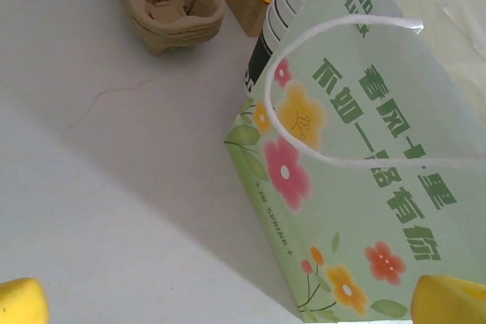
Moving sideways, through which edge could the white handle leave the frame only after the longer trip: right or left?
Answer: left
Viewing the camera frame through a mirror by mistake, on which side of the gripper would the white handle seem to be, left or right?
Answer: left
